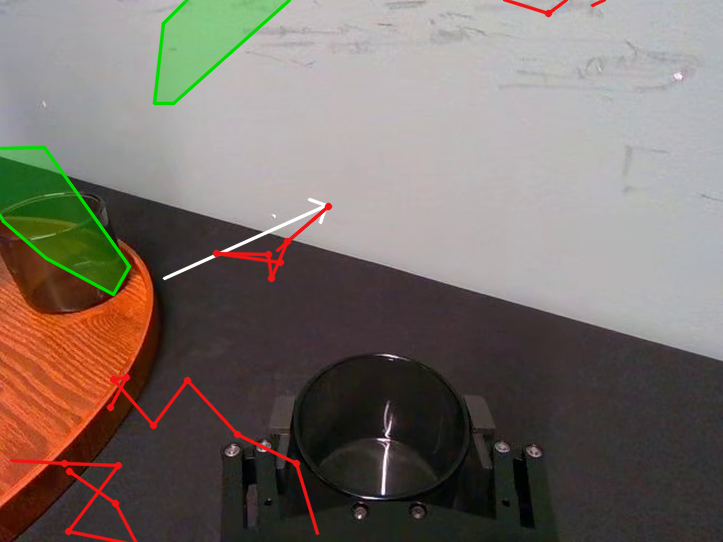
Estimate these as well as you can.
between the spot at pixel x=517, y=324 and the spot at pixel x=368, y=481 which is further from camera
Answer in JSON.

{"value": "spot at pixel x=517, y=324"}

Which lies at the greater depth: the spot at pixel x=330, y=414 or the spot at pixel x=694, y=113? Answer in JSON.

{"value": "spot at pixel x=694, y=113"}

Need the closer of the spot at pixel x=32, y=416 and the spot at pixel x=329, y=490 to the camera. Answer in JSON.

{"value": "spot at pixel x=329, y=490"}

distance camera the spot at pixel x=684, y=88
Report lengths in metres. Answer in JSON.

{"value_m": 0.235}

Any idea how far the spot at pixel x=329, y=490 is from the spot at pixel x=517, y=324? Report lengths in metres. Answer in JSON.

{"value_m": 0.205}

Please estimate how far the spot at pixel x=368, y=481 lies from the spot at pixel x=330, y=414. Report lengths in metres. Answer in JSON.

{"value_m": 0.032}

